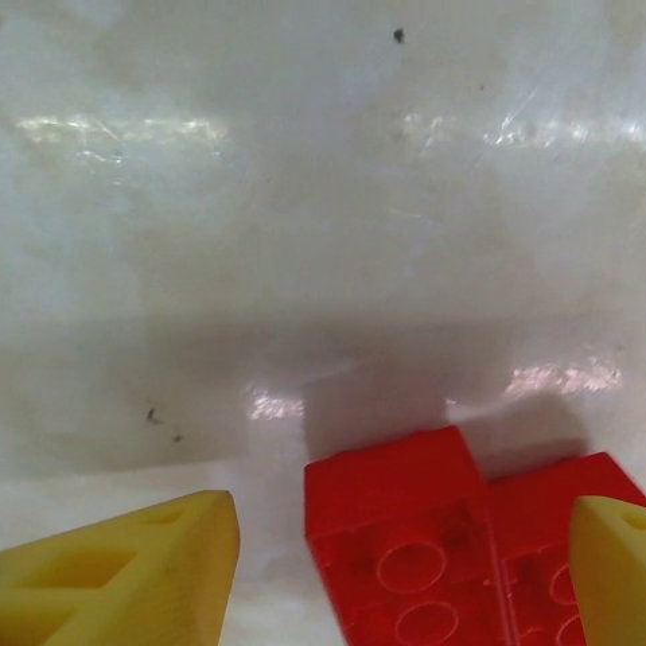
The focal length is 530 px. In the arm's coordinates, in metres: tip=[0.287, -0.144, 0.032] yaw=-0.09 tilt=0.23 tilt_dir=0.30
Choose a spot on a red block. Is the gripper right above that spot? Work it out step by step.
Red block: pixel (397, 510)
Spot straight below the gripper: (403, 520)
Gap right in the image ≈ -0.001 m
Gap up in the image ≈ 0.003 m
Image right, in the arm's axes = (cos(yaw), sin(yaw)) = (cos(-0.09), sin(-0.09)) = (0.996, -0.090)
Image up, in the arm's axes = (-sin(yaw), cos(yaw)) = (0.090, 0.996)
Move = gap right * image right + gap up * image up = -0.001 * (0.996, -0.090) + 0.003 * (0.090, 0.996) = (-0.001, 0.003) m
Goal = tip + move = (0.287, -0.144) + (-0.001, 0.003) = (0.286, -0.141) m
Length of the move = sqrt((-0.001)^2 + 0.003^2) = 0.003 m
Lined up (within 0.02 m)? 0.003 < 0.02, so yes
